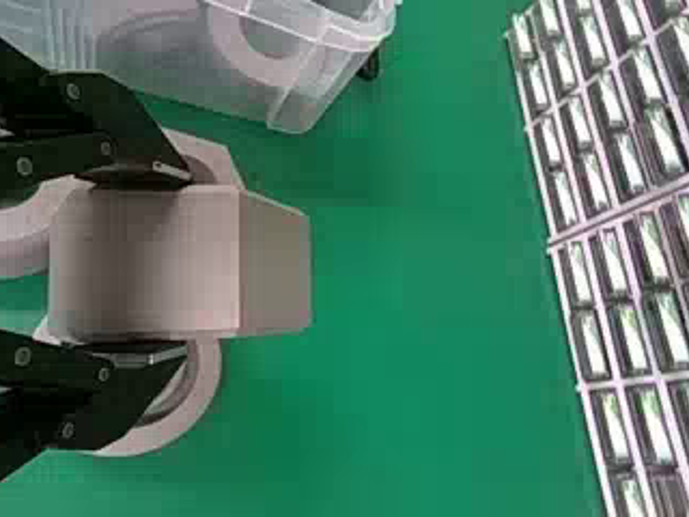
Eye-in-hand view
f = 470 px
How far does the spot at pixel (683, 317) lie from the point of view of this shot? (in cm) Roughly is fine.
The camera is 40 cm from the spot at pixel (683, 317).

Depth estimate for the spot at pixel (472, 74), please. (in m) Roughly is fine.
0.59 m from the camera.

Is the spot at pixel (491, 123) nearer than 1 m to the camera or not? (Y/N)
Y

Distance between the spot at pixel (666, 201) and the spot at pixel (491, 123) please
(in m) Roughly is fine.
Roughly 0.23 m.

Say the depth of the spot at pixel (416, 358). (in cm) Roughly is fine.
I'd say 42 cm.

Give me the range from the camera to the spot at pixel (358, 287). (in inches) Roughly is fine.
16 in from the camera.

